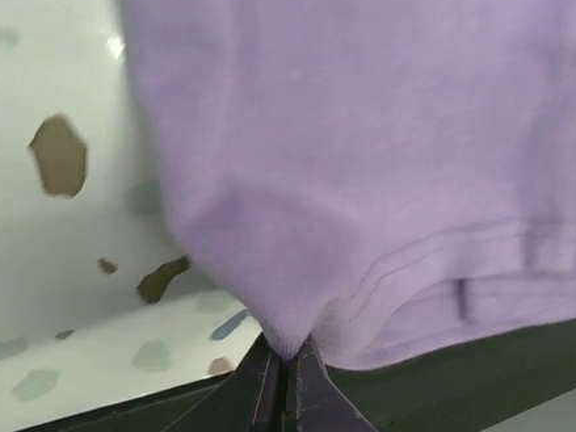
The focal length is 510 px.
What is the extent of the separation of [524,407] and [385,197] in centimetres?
23.2

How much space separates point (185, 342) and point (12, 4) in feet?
0.35

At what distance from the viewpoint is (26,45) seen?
112 mm

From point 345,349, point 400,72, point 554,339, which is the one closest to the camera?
point 400,72

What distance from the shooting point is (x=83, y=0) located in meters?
0.11

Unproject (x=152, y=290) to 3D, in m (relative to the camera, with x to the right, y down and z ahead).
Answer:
(-0.041, 0.023, 0.156)

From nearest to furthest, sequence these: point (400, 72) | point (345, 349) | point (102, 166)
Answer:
point (102, 166)
point (400, 72)
point (345, 349)

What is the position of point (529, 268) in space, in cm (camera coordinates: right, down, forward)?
(9.8, 2.1, 20.2)

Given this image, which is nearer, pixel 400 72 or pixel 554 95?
pixel 400 72

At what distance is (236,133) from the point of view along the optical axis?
142mm

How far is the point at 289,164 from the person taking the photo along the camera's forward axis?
0.510 ft

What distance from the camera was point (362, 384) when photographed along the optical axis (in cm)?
22.6

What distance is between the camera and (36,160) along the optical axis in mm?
124

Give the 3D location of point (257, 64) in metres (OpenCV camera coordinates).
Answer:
(-0.008, -0.039, 0.137)

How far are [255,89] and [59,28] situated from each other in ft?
0.16

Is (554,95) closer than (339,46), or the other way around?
(339,46)

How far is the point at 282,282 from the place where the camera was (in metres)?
0.15

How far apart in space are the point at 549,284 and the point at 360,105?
0.12 metres

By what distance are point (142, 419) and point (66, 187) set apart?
92 millimetres

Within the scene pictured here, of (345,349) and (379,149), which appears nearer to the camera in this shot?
(379,149)

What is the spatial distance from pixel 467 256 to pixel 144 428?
138mm

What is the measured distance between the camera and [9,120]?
0.12 meters

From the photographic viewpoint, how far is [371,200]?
0.18 m
